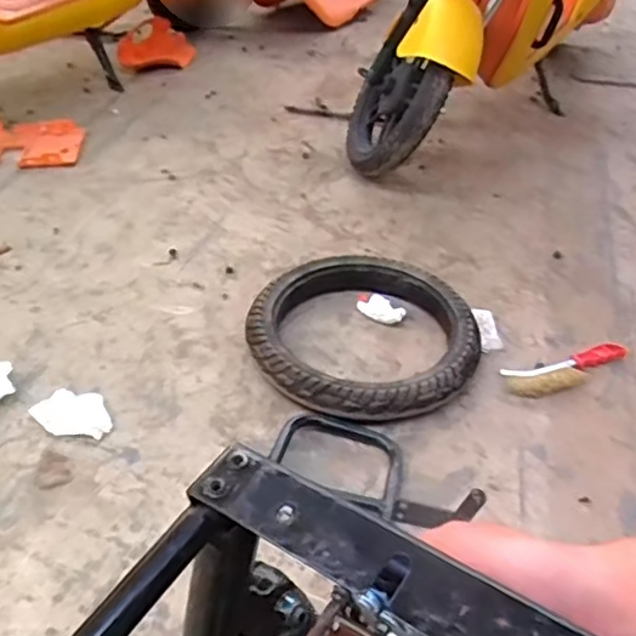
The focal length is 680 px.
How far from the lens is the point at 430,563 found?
27.1 centimetres

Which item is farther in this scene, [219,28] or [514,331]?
[219,28]

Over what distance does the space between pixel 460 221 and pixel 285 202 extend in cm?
36.8

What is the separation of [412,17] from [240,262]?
0.599 m

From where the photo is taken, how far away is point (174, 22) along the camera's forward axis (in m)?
2.135

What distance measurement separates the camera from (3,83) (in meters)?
1.899

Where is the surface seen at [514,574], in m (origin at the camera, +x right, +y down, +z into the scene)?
(0.080, 0.105, 0.279)

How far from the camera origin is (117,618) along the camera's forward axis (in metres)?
0.305

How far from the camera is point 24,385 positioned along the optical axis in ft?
3.304

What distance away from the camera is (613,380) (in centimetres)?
106.8

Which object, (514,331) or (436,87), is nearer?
(514,331)

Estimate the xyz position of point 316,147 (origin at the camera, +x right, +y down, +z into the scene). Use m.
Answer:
(-0.004, -0.412, 1.641)

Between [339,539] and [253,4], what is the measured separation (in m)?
2.251

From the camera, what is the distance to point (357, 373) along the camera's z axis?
1057mm

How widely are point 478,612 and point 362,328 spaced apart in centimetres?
87.2

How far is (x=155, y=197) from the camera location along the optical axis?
1410 mm

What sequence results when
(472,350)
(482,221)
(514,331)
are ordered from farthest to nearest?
1. (482,221)
2. (514,331)
3. (472,350)

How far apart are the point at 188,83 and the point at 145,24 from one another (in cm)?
36.6

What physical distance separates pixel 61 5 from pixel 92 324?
98.3 cm

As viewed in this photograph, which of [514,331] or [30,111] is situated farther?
[30,111]

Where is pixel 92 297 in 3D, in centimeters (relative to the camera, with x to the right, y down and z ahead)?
(-38.4, -3.4, 115.9)

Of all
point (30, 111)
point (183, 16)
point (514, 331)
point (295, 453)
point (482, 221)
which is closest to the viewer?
point (295, 453)

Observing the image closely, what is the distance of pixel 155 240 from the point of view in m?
1.285
